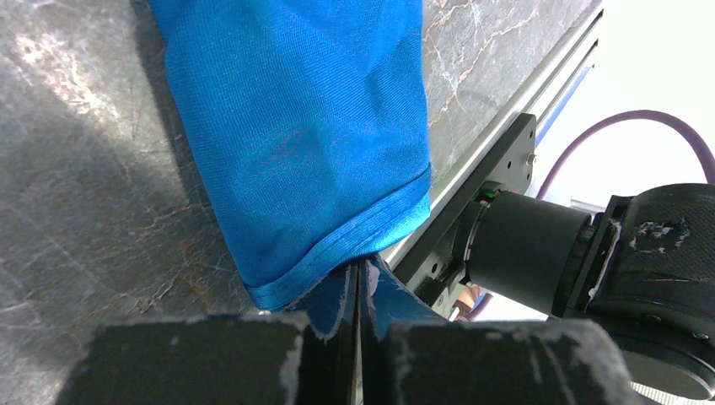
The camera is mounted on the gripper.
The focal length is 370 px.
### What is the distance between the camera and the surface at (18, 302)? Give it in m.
0.073 m

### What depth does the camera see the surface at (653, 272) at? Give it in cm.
15.0 cm

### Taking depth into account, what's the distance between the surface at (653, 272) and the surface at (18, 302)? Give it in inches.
8.1 in

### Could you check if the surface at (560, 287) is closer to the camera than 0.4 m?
Yes

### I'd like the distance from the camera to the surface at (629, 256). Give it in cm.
15.9 cm

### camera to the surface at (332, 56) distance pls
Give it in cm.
9.9 cm

